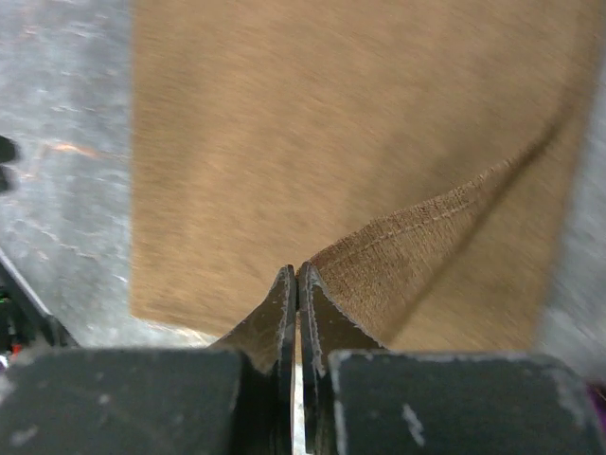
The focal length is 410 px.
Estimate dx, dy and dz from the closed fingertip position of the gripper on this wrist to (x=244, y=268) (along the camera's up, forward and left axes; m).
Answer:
(-0.006, 0.085, 0.032)

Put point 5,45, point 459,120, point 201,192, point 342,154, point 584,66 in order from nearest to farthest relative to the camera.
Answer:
point 584,66
point 459,120
point 342,154
point 201,192
point 5,45

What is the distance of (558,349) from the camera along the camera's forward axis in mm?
157

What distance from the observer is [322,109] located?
19.9cm

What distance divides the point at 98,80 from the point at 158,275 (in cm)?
15.2

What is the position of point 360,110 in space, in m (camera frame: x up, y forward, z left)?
(0.054, 0.189, -0.027)

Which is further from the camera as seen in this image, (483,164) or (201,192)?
(201,192)

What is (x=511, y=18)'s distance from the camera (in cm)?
15.2

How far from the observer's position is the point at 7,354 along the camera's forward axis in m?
0.397

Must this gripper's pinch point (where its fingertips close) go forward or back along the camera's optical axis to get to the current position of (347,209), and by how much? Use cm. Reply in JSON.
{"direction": "forward", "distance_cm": 4.7}

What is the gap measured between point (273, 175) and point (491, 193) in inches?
4.21

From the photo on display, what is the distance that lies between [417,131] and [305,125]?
5.7 centimetres

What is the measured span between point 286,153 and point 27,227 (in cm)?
30.7

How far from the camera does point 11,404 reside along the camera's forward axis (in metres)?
0.032

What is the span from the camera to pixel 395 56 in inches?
6.99

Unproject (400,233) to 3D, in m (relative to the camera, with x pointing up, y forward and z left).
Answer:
(-0.002, 0.163, -0.039)

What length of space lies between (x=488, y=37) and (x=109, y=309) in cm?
31.4

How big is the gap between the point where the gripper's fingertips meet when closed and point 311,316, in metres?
0.052

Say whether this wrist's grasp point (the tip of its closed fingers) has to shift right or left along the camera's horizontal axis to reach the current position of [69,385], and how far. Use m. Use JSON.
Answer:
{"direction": "left", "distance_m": 0.017}

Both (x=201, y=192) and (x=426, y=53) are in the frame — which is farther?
(x=201, y=192)

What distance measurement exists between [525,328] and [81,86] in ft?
1.081

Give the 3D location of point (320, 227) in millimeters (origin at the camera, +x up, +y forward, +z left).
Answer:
(0, 204, -9)

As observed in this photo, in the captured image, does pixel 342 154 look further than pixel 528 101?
Yes

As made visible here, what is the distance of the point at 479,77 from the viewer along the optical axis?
6.32 inches

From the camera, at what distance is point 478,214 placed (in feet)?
0.535

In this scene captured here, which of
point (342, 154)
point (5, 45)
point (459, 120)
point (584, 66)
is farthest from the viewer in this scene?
point (5, 45)

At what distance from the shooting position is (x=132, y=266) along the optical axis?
0.267 meters
